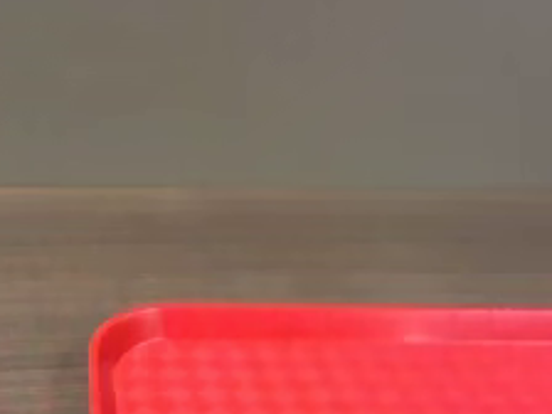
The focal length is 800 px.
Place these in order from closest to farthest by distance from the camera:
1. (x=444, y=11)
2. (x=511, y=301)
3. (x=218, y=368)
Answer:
1. (x=218, y=368)
2. (x=511, y=301)
3. (x=444, y=11)

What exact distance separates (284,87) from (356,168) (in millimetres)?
93

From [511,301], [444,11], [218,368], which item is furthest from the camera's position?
[444,11]

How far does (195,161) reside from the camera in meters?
0.626

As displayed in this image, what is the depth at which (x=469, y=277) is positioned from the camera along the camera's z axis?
55.3 cm

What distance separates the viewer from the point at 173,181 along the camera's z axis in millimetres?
627

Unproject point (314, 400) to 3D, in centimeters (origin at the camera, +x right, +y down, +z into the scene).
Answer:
(1.8, 9.6, 40.3)

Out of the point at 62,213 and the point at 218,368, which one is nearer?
the point at 218,368

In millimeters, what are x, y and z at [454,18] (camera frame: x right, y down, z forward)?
(122, -134, 634)

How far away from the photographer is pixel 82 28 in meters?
0.559

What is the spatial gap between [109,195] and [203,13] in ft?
0.481

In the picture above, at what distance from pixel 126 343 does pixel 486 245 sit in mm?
289

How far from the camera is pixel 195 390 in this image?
39.3 centimetres

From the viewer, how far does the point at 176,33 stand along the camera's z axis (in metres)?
0.580

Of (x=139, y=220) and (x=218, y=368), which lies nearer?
(x=218, y=368)

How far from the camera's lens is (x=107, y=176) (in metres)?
0.610

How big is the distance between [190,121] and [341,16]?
0.128m

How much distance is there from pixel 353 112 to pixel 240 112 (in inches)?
3.44

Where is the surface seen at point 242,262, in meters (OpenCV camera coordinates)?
(-0.023, 0.036, 0.529)

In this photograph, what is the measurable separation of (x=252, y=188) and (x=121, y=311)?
215 mm

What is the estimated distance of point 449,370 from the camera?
444mm

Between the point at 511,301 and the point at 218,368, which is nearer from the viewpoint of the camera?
the point at 218,368

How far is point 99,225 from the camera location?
1.811 ft
